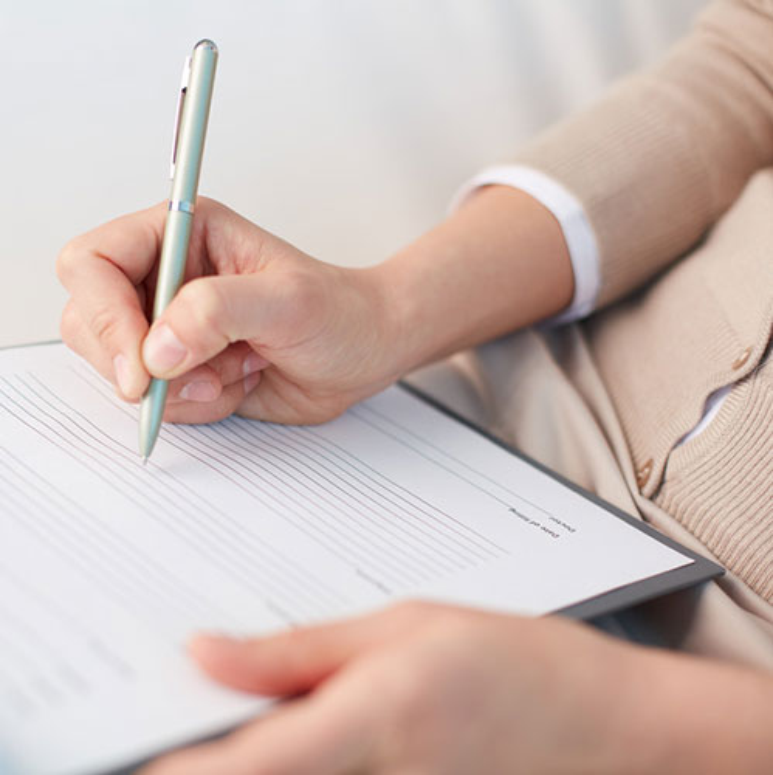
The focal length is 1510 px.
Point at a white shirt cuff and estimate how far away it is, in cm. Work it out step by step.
Position in the image: (566, 222)
Endpoints: (507, 166), (597, 296)
Span in pixels = sqrt((597 - 507)**2 + (296 - 166)**2) = 158 px
Real span ~ 6.0 cm
Distance = focal length * real span / span in pixels = 1510 * 6.0 / 158 = 57.3 cm
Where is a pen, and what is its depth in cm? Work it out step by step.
Position in the image: (180, 211)
Endpoints: (143, 459), (205, 41)
Span in pixels = sqrt((205 - 143)**2 + (459 - 41)**2) = 423 px
Real span ~ 13.0 cm
Distance = focal length * real span / span in pixels = 1510 * 13.0 / 423 = 46.4 cm
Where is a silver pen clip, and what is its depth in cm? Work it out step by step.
Position in the image: (178, 115)
Endpoints: (171, 179), (188, 58)
Span in pixels = sqrt((188 - 171)**2 + (179 - 58)**2) = 122 px
Real span ~ 3.8 cm
Distance = focal length * real span / span in pixels = 1510 * 3.8 / 122 = 47.0 cm
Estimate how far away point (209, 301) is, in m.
0.445
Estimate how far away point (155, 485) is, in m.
0.450
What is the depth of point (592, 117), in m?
0.598
